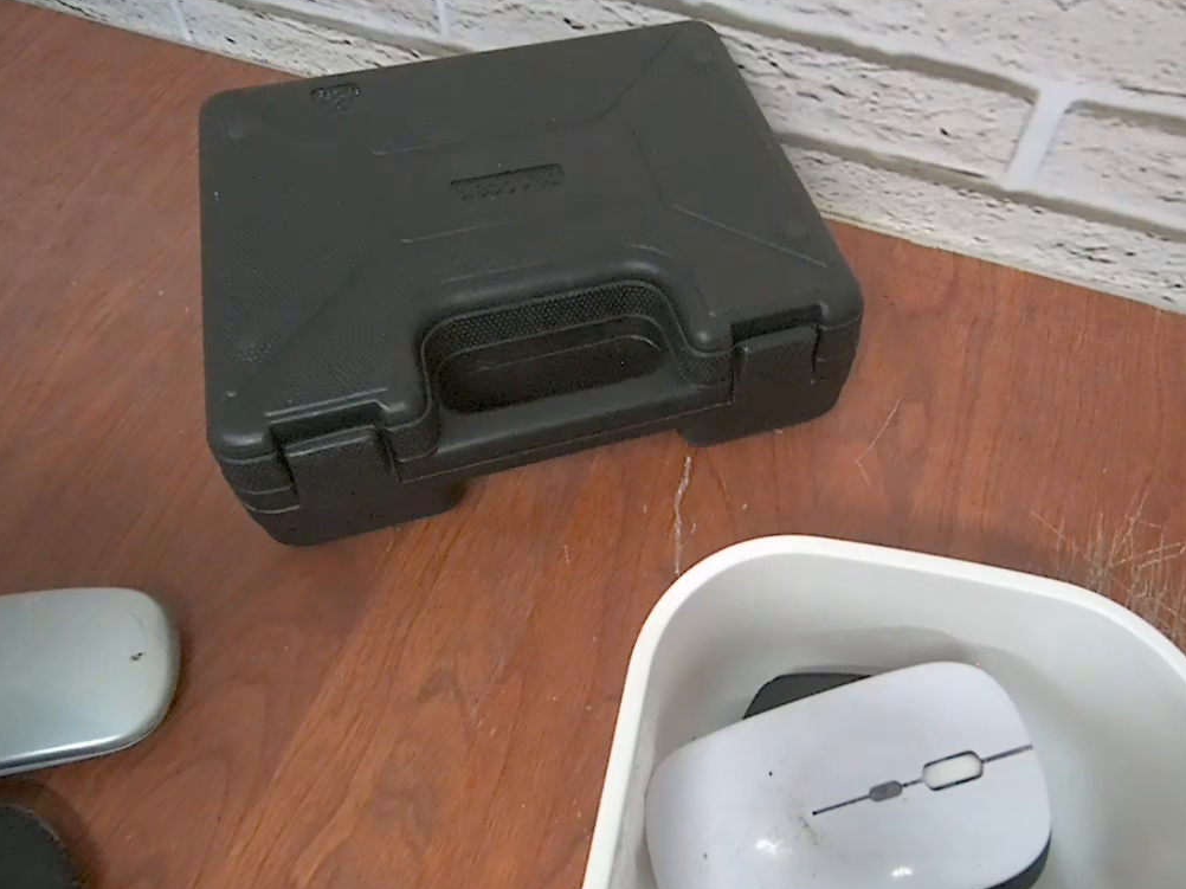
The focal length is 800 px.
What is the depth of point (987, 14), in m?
0.341
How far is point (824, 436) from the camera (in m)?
0.336
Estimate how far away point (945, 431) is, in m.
0.343
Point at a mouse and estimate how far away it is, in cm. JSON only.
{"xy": [862, 805], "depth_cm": 21.1}
